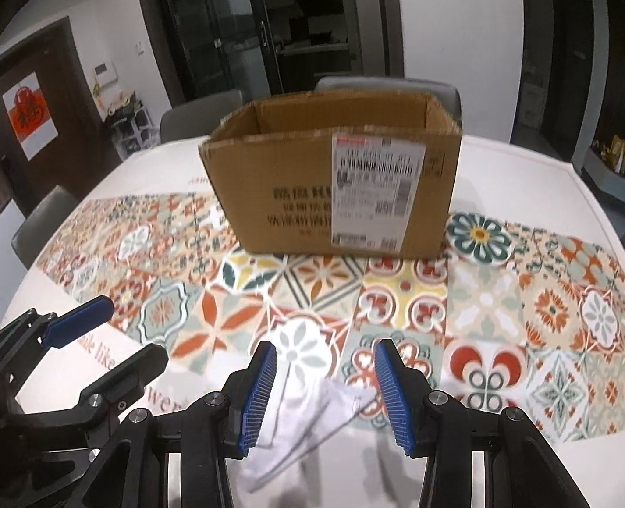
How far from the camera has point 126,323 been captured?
0.29 meters

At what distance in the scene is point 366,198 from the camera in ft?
0.76

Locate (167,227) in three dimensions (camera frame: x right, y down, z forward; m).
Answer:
(-0.249, -0.050, 0.416)

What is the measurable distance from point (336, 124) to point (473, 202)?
21.9 cm

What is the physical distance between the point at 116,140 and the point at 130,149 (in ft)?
0.57

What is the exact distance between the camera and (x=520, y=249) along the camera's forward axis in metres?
0.27

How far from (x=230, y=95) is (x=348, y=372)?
77.8cm

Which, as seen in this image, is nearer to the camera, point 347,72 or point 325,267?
point 325,267

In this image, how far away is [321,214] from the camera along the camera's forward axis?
0.26 metres

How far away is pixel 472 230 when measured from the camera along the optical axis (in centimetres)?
29.9

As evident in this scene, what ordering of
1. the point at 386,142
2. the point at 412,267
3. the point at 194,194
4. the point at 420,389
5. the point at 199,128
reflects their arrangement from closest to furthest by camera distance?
1. the point at 420,389
2. the point at 386,142
3. the point at 412,267
4. the point at 194,194
5. the point at 199,128

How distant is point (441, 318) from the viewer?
0.23 m

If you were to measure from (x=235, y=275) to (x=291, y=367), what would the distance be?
0.447 feet

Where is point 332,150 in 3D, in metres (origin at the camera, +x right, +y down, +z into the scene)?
(0.015, -0.082, 0.203)

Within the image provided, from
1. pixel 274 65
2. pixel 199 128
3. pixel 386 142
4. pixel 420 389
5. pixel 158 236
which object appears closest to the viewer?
pixel 420 389

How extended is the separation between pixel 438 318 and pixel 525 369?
105 millimetres

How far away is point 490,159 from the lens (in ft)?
1.36

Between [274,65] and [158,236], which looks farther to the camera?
[274,65]

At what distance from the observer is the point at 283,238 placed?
29.1 cm

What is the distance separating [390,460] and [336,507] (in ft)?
0.19

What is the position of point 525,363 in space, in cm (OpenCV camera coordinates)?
(19.8, 9.8, 17.8)

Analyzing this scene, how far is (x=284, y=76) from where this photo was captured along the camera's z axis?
9.542ft

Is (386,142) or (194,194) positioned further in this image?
(194,194)
